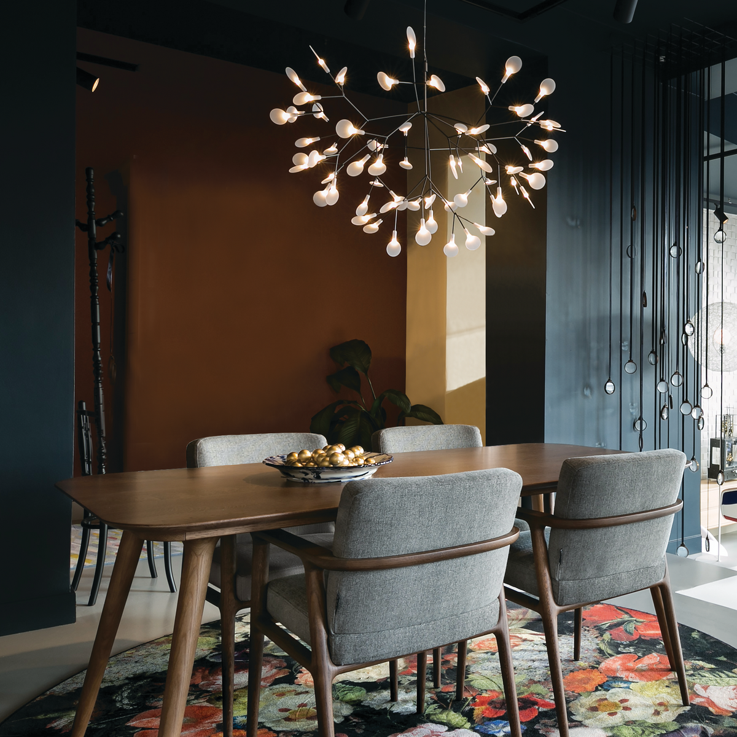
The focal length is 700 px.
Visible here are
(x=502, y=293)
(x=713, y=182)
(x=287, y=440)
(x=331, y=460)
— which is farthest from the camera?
(x=713, y=182)

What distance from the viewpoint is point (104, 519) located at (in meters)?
1.54

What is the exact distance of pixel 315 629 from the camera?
1550 millimetres

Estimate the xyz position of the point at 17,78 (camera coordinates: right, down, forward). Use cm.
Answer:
(-139, -115, 277)

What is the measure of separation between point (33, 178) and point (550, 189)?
102 inches

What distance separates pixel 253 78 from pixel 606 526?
4.14 m

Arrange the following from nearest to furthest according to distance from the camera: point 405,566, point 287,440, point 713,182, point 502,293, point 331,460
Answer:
point 405,566, point 331,460, point 287,440, point 502,293, point 713,182

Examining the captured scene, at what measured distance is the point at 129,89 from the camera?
461 cm

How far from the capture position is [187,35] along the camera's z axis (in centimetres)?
366

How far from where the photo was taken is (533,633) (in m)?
2.72

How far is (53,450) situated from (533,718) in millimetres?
2048

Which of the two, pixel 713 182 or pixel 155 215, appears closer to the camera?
pixel 155 215

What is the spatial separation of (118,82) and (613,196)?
3.23m

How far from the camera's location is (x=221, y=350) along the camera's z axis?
16.1ft

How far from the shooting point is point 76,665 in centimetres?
245

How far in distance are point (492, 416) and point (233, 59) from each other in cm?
260

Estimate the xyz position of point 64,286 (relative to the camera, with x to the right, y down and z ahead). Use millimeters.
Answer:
(-1250, -337, 2877)

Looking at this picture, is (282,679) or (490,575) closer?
(490,575)

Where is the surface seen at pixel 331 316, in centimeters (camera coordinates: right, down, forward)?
(-28, -39, 528)

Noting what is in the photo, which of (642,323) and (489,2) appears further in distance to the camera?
(642,323)

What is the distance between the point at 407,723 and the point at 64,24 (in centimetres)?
292

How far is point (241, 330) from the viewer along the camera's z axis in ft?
16.3

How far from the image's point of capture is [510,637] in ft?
8.82
